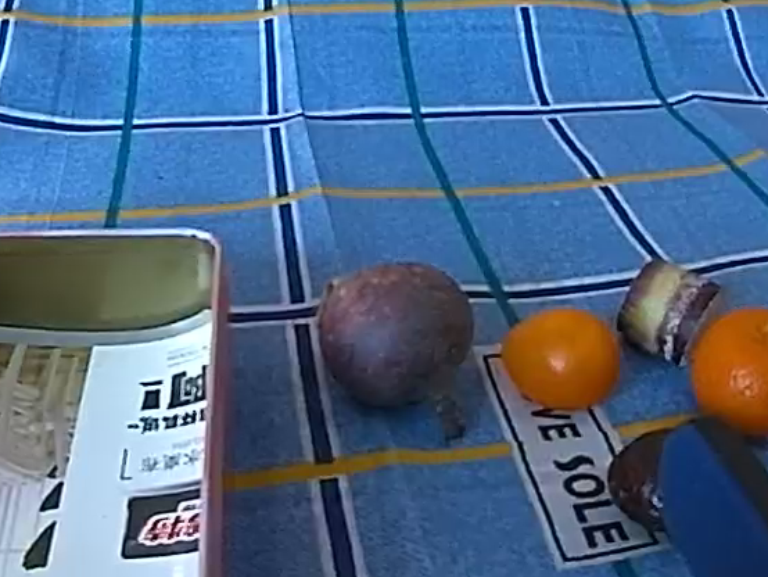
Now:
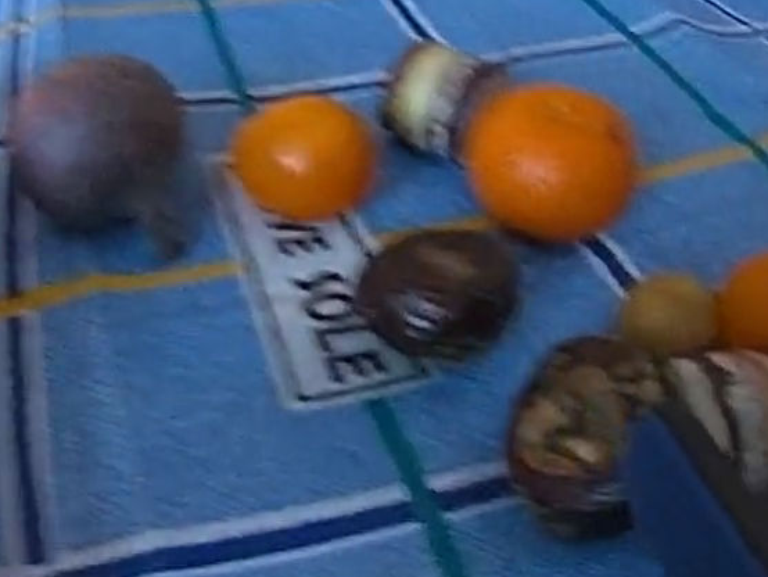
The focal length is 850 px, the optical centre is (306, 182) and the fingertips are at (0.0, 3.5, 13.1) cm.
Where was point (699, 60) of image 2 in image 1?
out of view
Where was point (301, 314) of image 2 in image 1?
[562, 490]
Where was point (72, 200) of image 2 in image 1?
[384, 387]
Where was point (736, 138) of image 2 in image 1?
out of view
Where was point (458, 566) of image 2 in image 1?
out of view
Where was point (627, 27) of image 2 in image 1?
out of view
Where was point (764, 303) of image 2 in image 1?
out of view
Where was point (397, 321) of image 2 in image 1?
[643, 503]
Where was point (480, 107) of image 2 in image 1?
[703, 323]
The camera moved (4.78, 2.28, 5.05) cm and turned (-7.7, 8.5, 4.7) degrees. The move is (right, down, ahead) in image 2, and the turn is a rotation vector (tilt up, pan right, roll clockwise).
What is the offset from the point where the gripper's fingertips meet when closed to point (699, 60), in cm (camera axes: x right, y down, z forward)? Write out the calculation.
Same point in image 1: out of view, so can't triangulate
Estimated depth ~ 29.8 cm
Right of the camera ~ 15.0 cm
Down from the camera ~ -4.7 cm
From the fingertips = (right, down, depth) - fingertips = (15.0, -4.7, 29.8) - (0.0, 3.5, 13.1) = (15.0, -8.2, 16.7) cm
Between the fingers? no
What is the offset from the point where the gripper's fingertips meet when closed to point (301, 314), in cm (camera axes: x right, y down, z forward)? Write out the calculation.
Same point in image 1: (562, 490)
Lens distortion: too large to triangulate
Estimated depth ~ 20.5 cm
Right of the camera = (x - centre x) * depth / focal length = (301 - 306) * 20.5 / 850 = -0.1 cm
Down from the camera = (y - centre y) * depth / focal length = (314 - 182) * 20.5 / 850 = 3.2 cm
From the fingertips = (right, down, depth) - fingertips = (-0.1, 3.2, 20.5) - (0.0, 3.5, 13.1) = (-0.1, -0.3, 7.4) cm
Between the fingers? no
